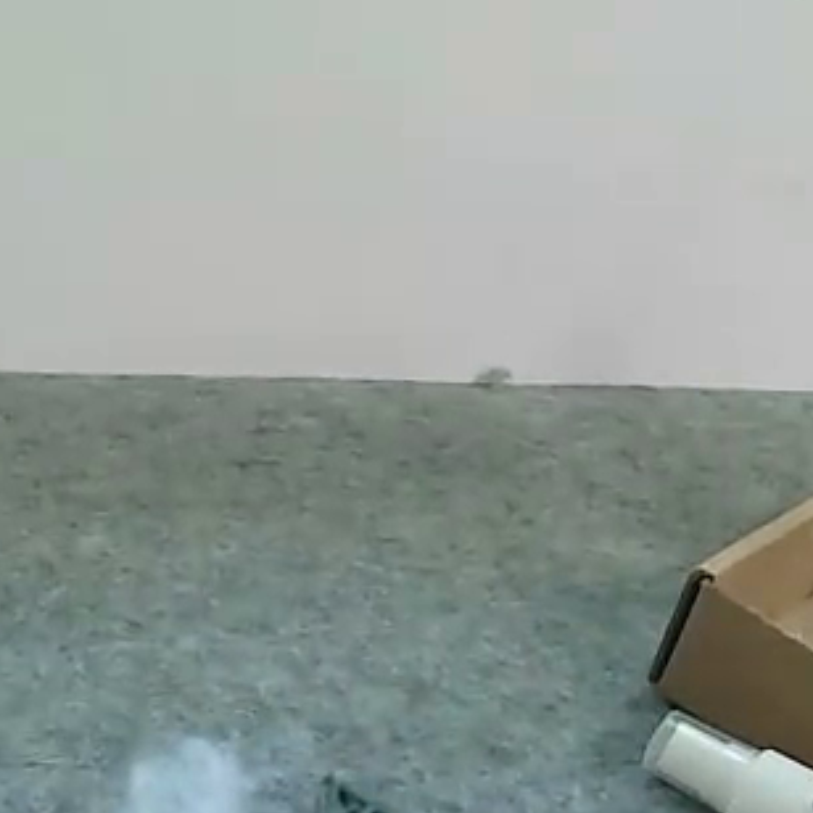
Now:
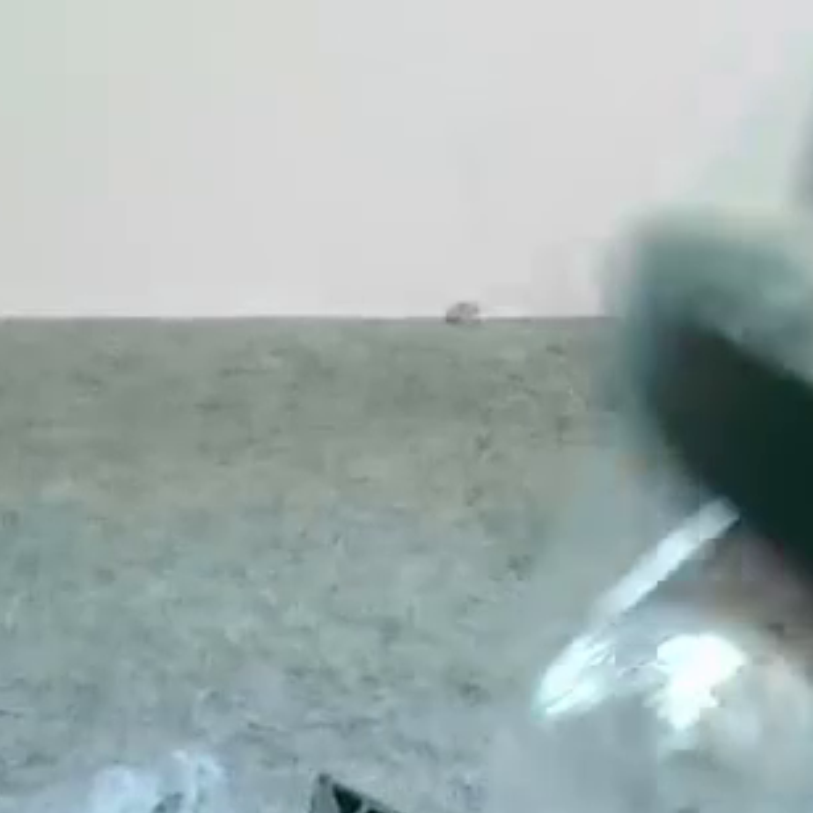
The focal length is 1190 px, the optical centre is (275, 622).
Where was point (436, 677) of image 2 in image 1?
[462, 737]
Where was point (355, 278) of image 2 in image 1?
[386, 342]
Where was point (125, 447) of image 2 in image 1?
[158, 502]
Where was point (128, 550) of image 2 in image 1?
[159, 604]
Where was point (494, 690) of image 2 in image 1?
[519, 752]
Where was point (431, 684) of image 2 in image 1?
[457, 745]
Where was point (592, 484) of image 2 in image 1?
[619, 550]
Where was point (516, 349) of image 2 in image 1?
[543, 415]
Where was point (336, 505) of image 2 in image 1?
[365, 564]
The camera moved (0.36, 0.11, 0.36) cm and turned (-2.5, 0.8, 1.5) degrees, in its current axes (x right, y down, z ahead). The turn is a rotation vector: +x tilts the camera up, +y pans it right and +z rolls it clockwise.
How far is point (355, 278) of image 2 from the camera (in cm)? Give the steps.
Match in image 1: (386, 342)
Lens distortion: small
Corrected for the turn = (386, 342) rotated by (2.5, -0.8, -1.5) degrees = (362, 284)
Parallax in x = 362 − 355 = 7 px, too small to triangulate
Depth by eye ≈ 45.4 cm
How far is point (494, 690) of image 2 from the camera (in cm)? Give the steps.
Match in image 1: (519, 752)
Lens distortion: small
Corrected for the turn = (519, 752) rotated by (2.5, -0.8, -1.5) degrees = (503, 693)
Parallax in x = 503 − 494 = 9 px, too small to triangulate
Depth by eye ≈ 30.6 cm
